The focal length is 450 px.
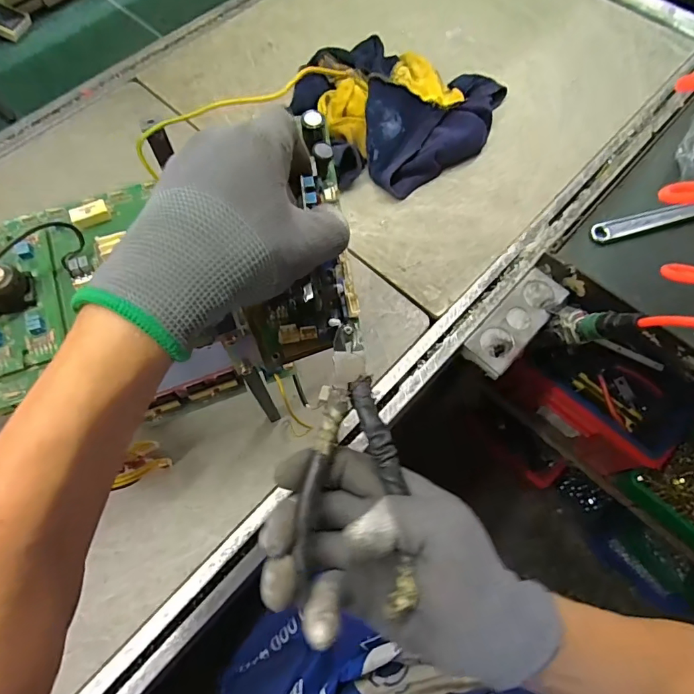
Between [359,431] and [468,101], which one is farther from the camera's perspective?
[468,101]

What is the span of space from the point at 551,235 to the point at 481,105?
0.739ft

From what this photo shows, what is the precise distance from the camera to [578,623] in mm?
258

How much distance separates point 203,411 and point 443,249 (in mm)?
361

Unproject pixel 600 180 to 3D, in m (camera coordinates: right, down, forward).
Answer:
(0.364, -0.239, 0.644)

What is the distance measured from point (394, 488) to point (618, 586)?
3.733 feet

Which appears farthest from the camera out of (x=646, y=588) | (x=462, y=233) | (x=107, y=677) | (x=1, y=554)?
(x=646, y=588)

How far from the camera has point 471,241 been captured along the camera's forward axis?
594mm

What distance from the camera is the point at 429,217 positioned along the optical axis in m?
0.608

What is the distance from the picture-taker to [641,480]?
81.7 cm

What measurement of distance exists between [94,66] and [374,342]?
2.177 feet

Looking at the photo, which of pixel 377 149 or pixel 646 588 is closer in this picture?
pixel 377 149

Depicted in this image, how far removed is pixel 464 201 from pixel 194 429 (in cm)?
45.8

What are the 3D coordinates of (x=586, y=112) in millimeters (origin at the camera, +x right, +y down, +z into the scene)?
(381, -372, 711)

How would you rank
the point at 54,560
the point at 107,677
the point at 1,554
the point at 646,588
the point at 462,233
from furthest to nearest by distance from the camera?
the point at 646,588
the point at 462,233
the point at 107,677
the point at 54,560
the point at 1,554

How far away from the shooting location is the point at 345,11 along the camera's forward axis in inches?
31.00

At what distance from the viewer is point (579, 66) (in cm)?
73.8

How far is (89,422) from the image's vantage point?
0.564 ft

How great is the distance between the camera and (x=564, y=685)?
247mm

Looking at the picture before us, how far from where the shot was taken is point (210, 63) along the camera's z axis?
71.3 centimetres

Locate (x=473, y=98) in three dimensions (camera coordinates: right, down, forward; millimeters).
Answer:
(186, -365, 659)

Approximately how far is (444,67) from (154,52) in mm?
478

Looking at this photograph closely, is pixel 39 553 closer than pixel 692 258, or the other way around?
pixel 39 553
